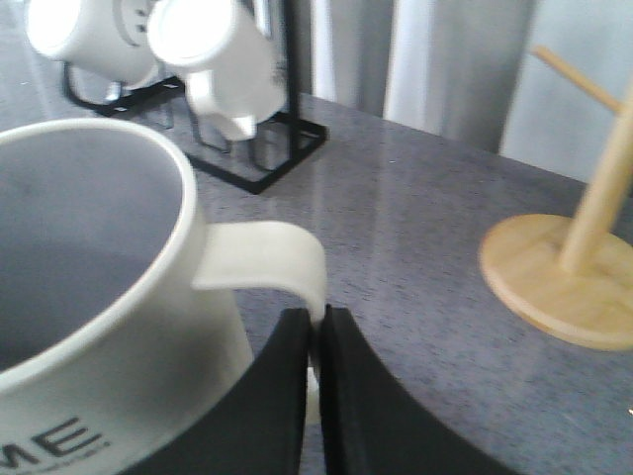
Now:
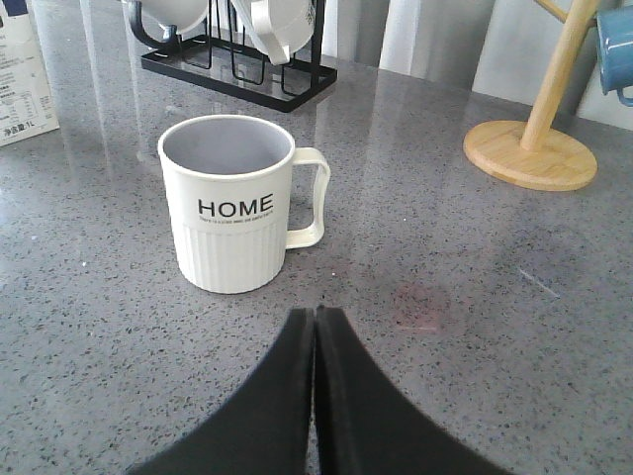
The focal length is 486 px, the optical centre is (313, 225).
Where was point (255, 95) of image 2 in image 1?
[218, 170]
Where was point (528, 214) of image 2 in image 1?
[567, 395]
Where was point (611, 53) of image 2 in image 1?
out of view
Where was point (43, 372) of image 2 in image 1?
out of view
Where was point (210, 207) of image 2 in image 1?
out of view
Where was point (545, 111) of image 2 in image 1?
[597, 225]
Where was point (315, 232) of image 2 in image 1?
hidden
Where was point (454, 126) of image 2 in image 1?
[471, 218]
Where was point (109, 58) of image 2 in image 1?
[46, 115]
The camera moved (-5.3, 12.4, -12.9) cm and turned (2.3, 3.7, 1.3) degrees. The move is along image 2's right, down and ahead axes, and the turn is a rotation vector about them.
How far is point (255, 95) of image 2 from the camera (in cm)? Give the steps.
Same point in image 1: (218, 170)
Lens distortion: small
With the camera's turn undone = (218, 170) rotated by (-2.3, -3.7, -1.3) degrees = (184, 192)
Parallax in y = 192 - 95 = 97 px
Pixels from centre = 192 - 225 = -33 px
Depth = (focal length * move down - pixels from centre * move ahead) / parallax = (486 * 12.4 - (-33) * (-12.9)) / 97 = (6026.4 - 425.7) / 97 = 5600.7 / 97 = 57.7 cm
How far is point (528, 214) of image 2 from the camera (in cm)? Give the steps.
Same point in image 1: (567, 395)
Lens distortion: small
With the camera's turn undone = (567, 395) rotated by (-2.3, -3.7, -1.3) degrees = (536, 406)
Parallax in y = 406 - 214 = 192 px
Pixels from centre = 406 - 225 = 181 px
Depth = (focal length * move down - pixels from centre * move ahead) / parallax = (486 * 12.4 - 181 * (-12.9)) / 192 = (6026.4 - (-2334.9)) / 192 = 8361.3 / 192 = 43.5 cm
